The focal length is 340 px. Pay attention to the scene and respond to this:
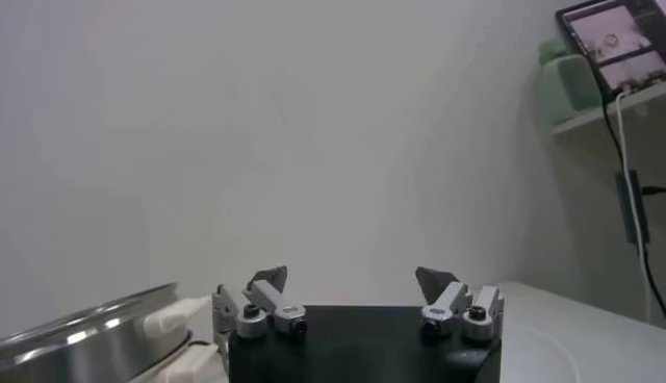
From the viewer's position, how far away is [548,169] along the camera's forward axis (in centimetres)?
77.1

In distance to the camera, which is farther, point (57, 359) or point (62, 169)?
point (62, 169)

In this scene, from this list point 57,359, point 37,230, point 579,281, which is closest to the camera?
point 57,359

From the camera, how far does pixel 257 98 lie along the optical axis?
2.353 feet

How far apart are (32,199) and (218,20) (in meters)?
0.523

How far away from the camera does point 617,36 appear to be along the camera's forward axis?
31.76 inches

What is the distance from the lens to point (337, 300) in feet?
2.243

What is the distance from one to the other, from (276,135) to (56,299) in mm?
550

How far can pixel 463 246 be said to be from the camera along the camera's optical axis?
72.3 centimetres

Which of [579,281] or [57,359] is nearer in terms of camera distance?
[57,359]

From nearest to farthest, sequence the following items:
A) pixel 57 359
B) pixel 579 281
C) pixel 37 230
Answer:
pixel 57 359, pixel 37 230, pixel 579 281

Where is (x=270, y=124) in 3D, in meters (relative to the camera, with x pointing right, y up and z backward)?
(-0.140, 0.143, -0.712)

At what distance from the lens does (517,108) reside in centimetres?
77.2

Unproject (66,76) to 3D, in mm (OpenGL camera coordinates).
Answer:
(-556, 239, -693)

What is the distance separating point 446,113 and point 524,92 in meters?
0.205

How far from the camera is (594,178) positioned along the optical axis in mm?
787

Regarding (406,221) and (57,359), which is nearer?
(57,359)

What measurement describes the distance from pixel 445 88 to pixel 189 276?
67.3 cm

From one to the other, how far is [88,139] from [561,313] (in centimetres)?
91.8

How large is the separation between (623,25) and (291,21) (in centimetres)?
78.8

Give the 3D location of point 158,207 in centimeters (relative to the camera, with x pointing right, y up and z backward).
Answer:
(-36.8, -3.0, -70.1)

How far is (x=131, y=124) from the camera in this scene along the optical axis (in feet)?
2.312

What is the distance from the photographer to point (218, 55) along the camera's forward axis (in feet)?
2.372
